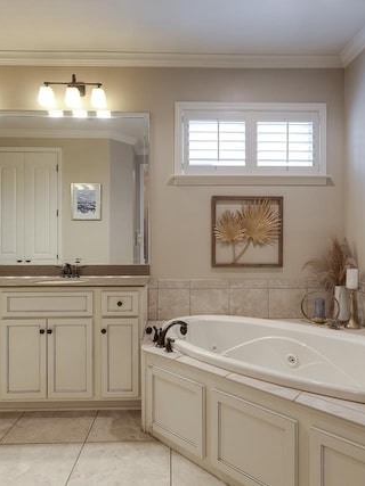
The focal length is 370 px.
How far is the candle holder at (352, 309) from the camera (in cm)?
257.4
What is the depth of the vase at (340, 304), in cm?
268.8
